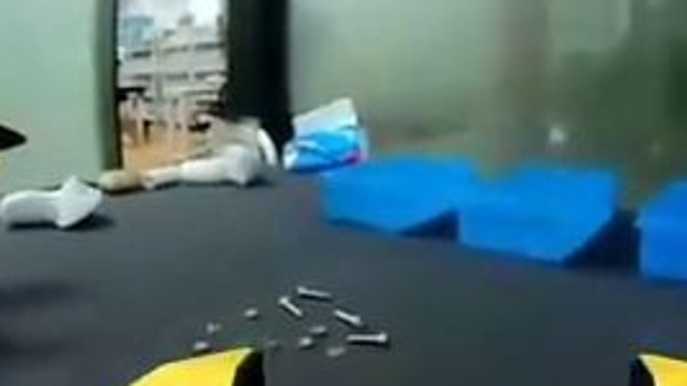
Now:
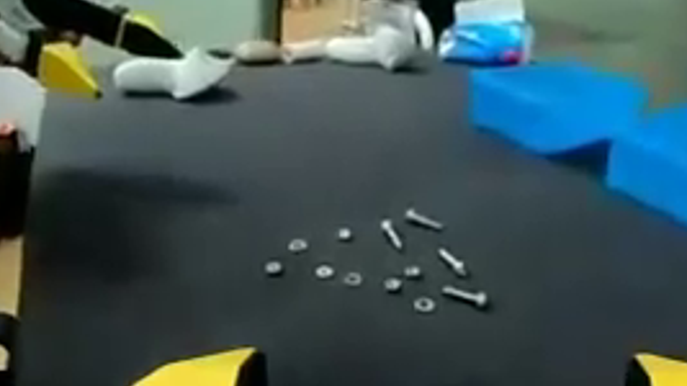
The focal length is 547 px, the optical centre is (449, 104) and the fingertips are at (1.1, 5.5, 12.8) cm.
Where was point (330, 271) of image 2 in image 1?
[249, 341]
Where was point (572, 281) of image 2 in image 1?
[452, 315]
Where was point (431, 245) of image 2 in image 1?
[327, 310]
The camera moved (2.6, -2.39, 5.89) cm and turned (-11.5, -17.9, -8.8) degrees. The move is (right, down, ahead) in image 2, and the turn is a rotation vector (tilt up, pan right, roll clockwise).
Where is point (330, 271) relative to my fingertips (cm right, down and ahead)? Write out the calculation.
Match in image 1: (249, 341)
Lens distortion: too large to triangulate
Estimated depth ≈ 29.0 cm
Right of the camera ≈ -6.6 cm
Down from the camera ≈ 9.3 cm
From the fingertips = (right, down, depth) - fingertips = (-6.6, 9.3, 29.0) - (1.1, 5.5, 12.8) = (-7.7, 3.8, 16.2) cm
Is that point where the fingertips would close? no
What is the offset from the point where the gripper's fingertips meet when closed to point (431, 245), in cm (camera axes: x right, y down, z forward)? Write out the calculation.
Match in image 1: (327, 310)
Lens distortion: too large to triangulate
Estimated depth ≈ 32.9 cm
Right of the camera ≈ -1.1 cm
Down from the camera ≈ 8.7 cm
From the fingertips = (right, down, depth) - fingertips = (-1.1, 8.7, 32.9) - (1.1, 5.5, 12.8) = (-2.2, 3.2, 20.1) cm
Is that point where the fingertips would close? no
